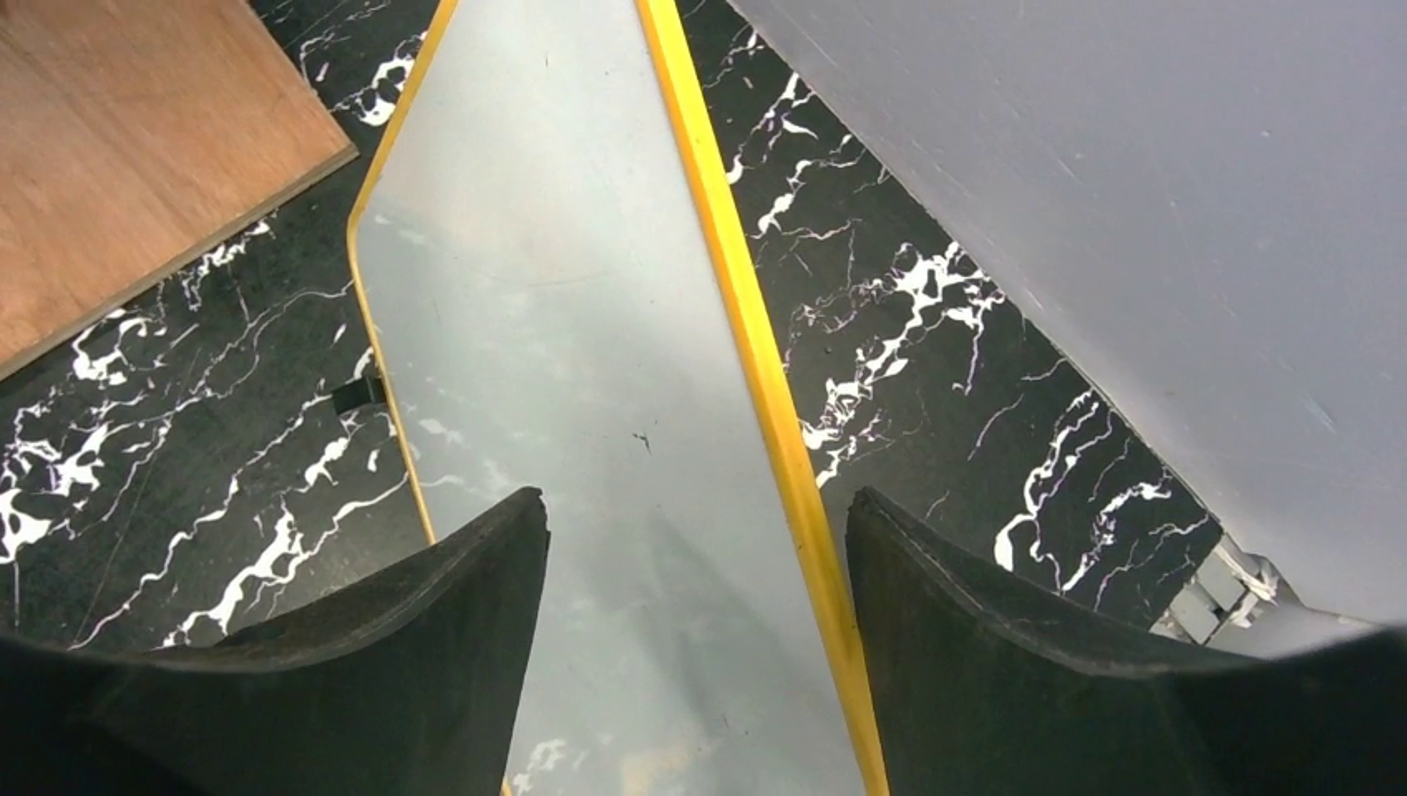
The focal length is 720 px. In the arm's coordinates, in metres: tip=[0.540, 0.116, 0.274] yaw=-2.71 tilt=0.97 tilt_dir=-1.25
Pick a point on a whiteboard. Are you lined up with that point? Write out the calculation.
Whiteboard: at (564, 330)
Spot straight below the gripper: (695, 497)
Offset right in the image ≈ -0.028 m
Offset up in the image ≈ 0.042 m
Image right, in the arm's axes = (cos(yaw), sin(yaw)) = (cos(-2.71), sin(-2.71)) = (-0.908, -0.418)
Image up, in the arm's axes = (-sin(yaw), cos(yaw)) = (0.418, -0.908)
Move = offset right × image right + offset up × image up = -0.028 × (-0.908, -0.418) + 0.042 × (0.418, -0.908) = (0.043, -0.026) m
Goal = tip + move = (0.540, 0.116) + (0.043, -0.026) = (0.583, 0.090) m
Length of the move = √(0.043² + (-0.026)²) = 0.050 m
Lined up (within 0.02 m)? 0.050 ≥ 0.02, so no
